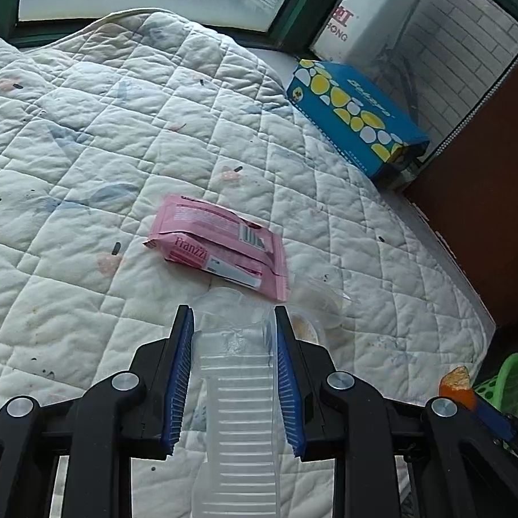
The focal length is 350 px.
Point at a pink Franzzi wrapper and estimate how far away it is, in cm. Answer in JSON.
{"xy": [195, 233], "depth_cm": 29.6}
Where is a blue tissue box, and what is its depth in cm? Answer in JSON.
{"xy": [369, 130], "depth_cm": 47.2}
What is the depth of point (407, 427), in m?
0.063
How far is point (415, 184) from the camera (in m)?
0.525
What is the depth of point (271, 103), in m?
0.532
